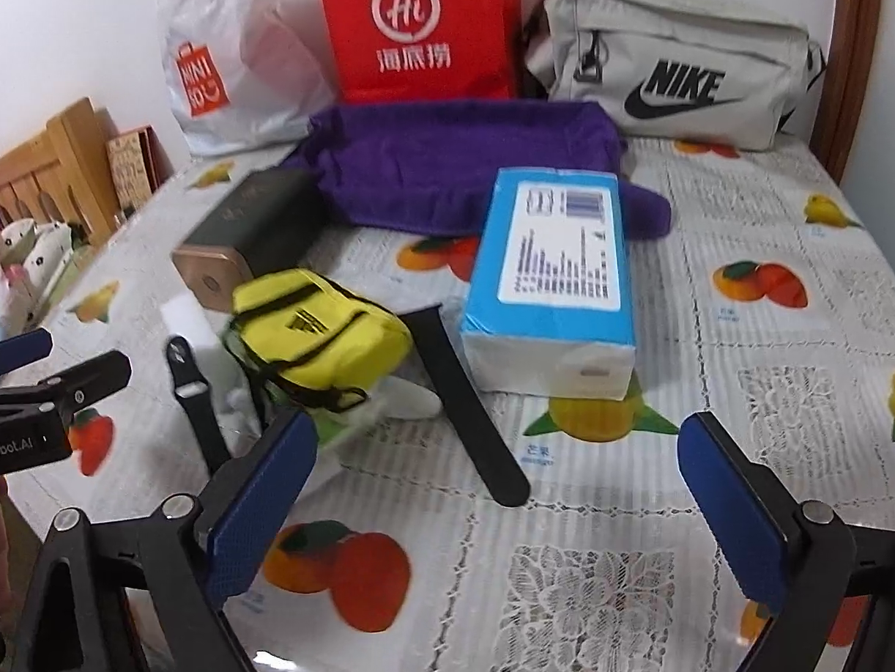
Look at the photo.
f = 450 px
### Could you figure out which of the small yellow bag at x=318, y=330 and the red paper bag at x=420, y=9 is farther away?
The red paper bag

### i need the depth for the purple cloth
Approximately 47.5cm

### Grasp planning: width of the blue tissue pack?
Approximately 8.7cm

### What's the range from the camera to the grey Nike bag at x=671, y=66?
Approximately 43.2cm

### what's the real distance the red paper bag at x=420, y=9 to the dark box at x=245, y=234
Approximately 33.7cm

